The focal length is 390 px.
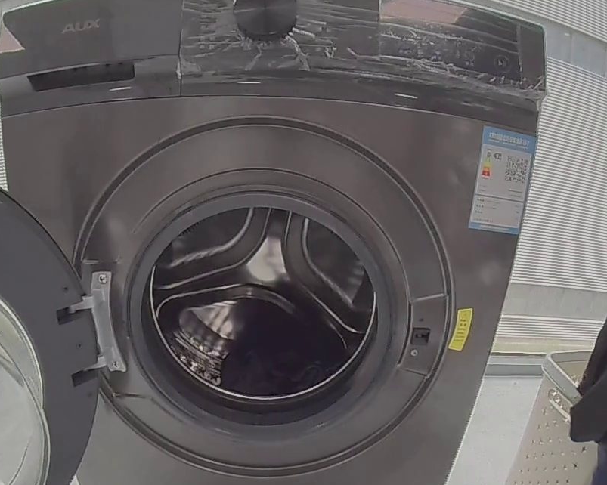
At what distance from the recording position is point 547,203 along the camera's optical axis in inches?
49.88

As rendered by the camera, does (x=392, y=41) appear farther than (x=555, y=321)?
No

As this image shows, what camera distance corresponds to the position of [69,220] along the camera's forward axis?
405 mm

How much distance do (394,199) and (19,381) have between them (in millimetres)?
399

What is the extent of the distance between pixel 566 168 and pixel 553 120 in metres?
0.17

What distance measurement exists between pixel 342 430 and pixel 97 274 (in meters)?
0.37

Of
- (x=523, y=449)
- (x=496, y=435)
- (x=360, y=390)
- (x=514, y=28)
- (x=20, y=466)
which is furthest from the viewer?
(x=496, y=435)

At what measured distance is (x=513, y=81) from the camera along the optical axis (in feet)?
1.26

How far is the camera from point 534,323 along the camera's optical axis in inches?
53.89

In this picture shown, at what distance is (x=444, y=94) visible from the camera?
389 millimetres

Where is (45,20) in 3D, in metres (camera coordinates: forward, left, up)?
(0.353, 0.259, 0.249)

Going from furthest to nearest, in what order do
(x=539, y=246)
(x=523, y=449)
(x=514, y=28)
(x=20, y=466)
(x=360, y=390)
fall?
(x=539, y=246)
(x=523, y=449)
(x=360, y=390)
(x=514, y=28)
(x=20, y=466)

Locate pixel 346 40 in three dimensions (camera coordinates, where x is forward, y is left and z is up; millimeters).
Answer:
(373, -42, 196)

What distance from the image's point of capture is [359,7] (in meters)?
0.37

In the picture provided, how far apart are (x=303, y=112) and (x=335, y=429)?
15.17 inches

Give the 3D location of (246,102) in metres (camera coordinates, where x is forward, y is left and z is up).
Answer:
(0.387, 0.054, 0.139)

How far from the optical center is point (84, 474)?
47.8cm

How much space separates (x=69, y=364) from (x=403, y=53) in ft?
1.53

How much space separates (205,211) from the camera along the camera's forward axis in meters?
0.41

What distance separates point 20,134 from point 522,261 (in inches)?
56.28

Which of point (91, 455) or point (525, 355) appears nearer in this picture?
point (91, 455)

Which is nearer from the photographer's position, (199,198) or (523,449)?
(199,198)

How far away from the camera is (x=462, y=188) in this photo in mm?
415
